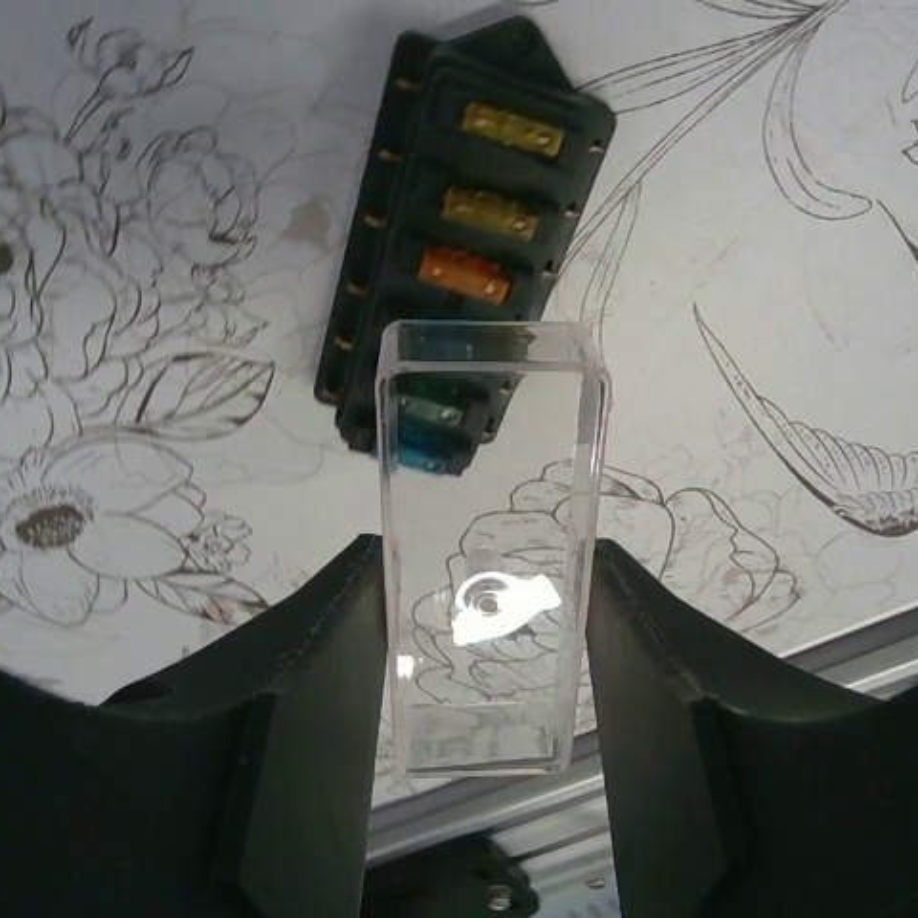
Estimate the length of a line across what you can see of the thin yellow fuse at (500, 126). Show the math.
Actual size ≈ 2.0 cm
Endpoints: (465, 115), (562, 145)
Apparent size = √((562 − 465)² + (145 − 115)²) = 102 px
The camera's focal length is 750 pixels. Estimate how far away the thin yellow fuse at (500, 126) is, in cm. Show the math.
Distance = focal length × actual size / apparent size = 750 × 2.0 / 102 = 14.7 cm
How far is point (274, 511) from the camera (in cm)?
23.5
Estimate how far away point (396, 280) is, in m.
0.165
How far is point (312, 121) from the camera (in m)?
0.173
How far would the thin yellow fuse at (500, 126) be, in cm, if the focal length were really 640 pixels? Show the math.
Distance = focal length × actual size / apparent size = 640 × 2.0 / 102 = 12.5 cm
